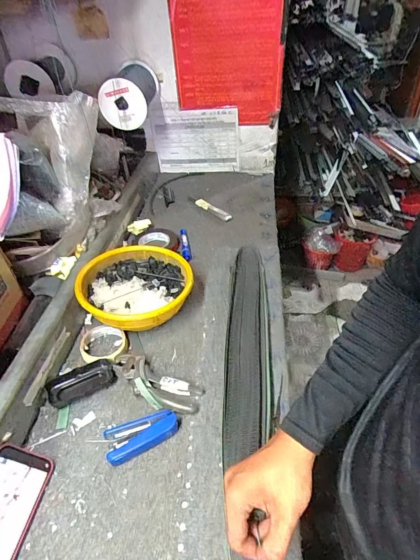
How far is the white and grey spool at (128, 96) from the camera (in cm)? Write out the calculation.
Endpoints: (130, 62), (129, 131)
Actual size ≈ 19.9 cm
Size in pixels = sqrt((130 - 129)^2 + (131 - 62)^2) = 69 px
Focal length ≈ 340 px
Depth = focal length * actual size / size in pixels = 340 * 19.9 / 69 = 98.1 cm
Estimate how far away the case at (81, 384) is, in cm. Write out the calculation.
Endpoints: (47, 398), (113, 368)
Actual size ≈ 12.6 cm
Size in pixels = sqrt((113 - 47)^2 + (398 - 368)^2) = 72 px
Depth = focal length * actual size / size in pixels = 340 * 12.6 / 72 = 59.5 cm
